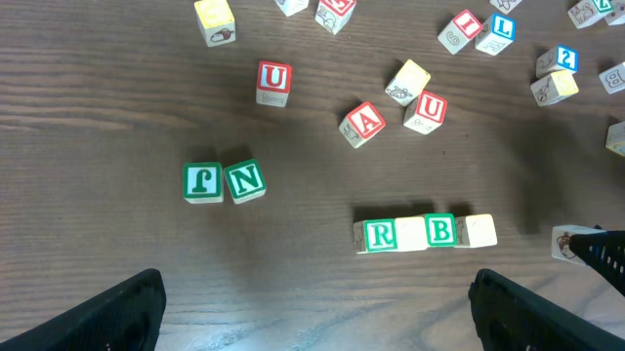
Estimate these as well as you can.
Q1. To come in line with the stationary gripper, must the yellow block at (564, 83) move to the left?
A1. yes

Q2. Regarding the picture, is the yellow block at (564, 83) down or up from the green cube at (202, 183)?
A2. up

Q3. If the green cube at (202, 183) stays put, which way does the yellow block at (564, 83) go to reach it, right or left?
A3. left

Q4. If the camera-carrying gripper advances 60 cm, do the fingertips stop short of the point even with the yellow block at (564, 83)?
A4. no

